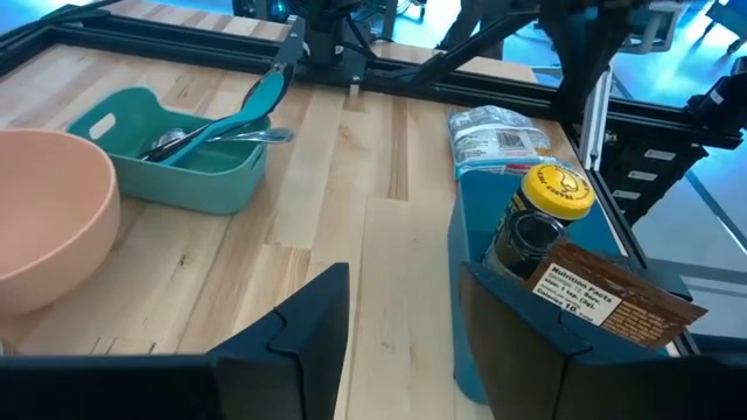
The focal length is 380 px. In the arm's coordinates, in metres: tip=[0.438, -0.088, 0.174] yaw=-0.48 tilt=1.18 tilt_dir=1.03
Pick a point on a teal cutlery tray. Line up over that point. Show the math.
Teal cutlery tray: pixel (208, 186)
Going straight down, the gripper lands: below the image
Offset right in the image ≈ -0.134 m
Offset up in the image ≈ 0.177 m
Image right, in the arm's axes = (cos(yaw), sin(yaw)) = (cos(-0.48), sin(-0.48)) = (0.887, -0.462)
Image up, in the arm's axes = (-sin(yaw), cos(yaw)) = (0.462, 0.887)
Move = offset right × image right + offset up × image up = -0.134 × (0.887, -0.462) + 0.177 × (0.462, 0.887) = (-0.037, 0.219) m
Target = tip + move = (0.438, -0.088) + (-0.037, 0.219) = (0.401, 0.131) m
Length of the move = √((-0.037)² + 0.219²) = 0.222 m
Lined up to begin with (within 0.02 m)? 0.222 ≥ 0.02, so no
